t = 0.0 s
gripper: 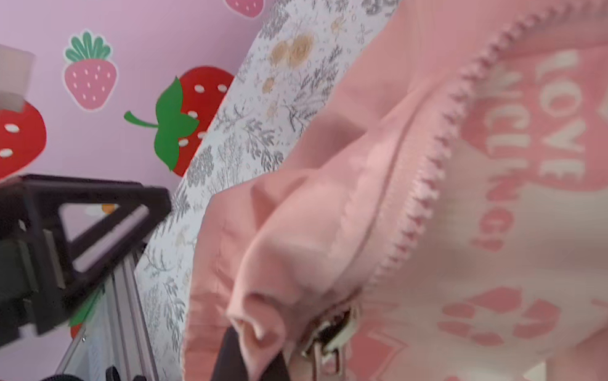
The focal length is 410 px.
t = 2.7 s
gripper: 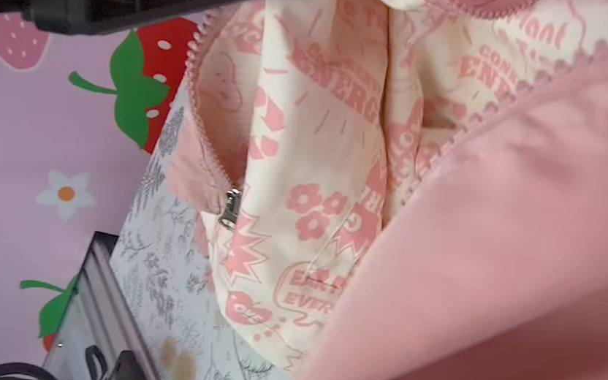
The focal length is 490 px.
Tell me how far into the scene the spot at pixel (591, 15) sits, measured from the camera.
I'd say 0.163 meters.
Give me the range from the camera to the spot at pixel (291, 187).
I'd estimate 0.212 meters.
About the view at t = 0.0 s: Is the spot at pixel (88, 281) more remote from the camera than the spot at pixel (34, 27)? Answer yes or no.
no
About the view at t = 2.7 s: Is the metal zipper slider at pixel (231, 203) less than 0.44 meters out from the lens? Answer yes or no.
yes
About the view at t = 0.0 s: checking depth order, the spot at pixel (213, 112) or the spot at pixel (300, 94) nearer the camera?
The spot at pixel (300, 94) is nearer.
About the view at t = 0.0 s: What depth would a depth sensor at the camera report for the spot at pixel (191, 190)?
0.528 meters from the camera.
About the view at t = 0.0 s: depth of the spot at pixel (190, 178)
Maybe 0.542 meters.
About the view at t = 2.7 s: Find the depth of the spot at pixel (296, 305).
0.243 meters from the camera.
